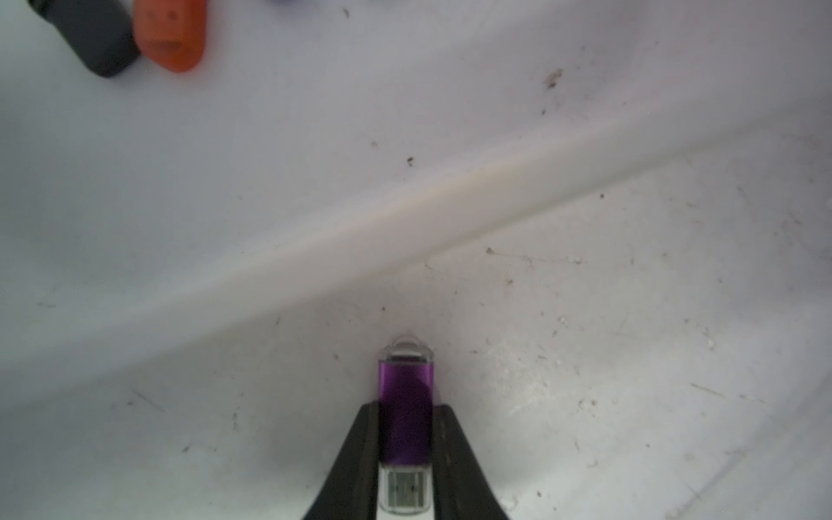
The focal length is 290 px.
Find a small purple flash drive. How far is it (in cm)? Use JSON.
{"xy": [405, 363], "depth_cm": 9.0}
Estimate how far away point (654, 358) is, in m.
0.096
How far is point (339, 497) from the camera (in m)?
0.060
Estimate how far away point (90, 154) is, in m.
0.089
